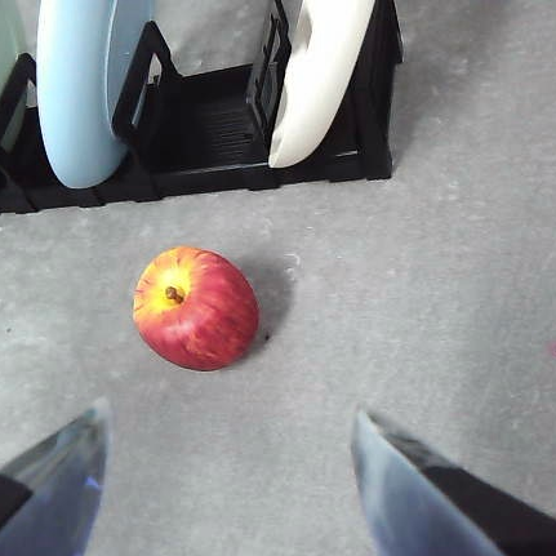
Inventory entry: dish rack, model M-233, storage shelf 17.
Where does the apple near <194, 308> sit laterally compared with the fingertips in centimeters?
To be in line with the apple near <194, 308>, the fingertips should slide 2.0 cm left.
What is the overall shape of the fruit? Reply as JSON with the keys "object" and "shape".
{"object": "fruit", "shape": "round"}
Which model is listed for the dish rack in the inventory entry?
Model M-233
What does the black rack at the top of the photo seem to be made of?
It seems to be made of black plastic.
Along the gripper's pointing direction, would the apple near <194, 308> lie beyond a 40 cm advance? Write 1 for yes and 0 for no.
0
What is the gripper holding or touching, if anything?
Nothing; its jaws are open and empty
